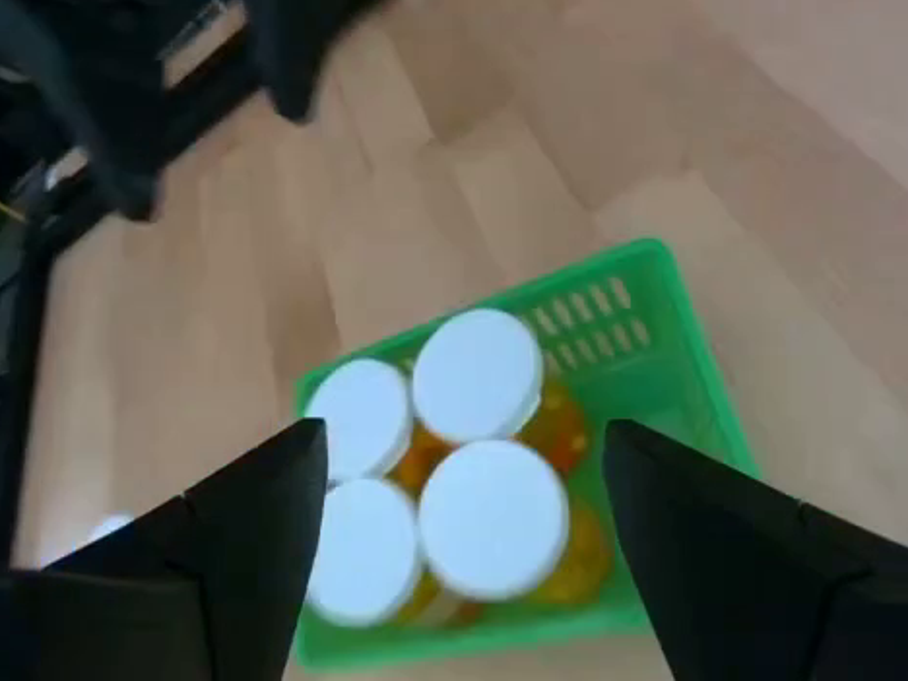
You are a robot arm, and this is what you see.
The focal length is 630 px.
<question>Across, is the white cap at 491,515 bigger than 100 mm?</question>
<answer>no</answer>
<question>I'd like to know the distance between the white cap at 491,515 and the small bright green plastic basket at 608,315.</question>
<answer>Just about 9.4 cm.</answer>
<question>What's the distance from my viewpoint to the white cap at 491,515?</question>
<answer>The depth is 18.2 cm.</answer>
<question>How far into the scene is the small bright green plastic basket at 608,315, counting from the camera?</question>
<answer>That's 23.3 cm.</answer>
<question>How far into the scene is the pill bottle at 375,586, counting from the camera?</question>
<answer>Around 19.2 cm.</answer>
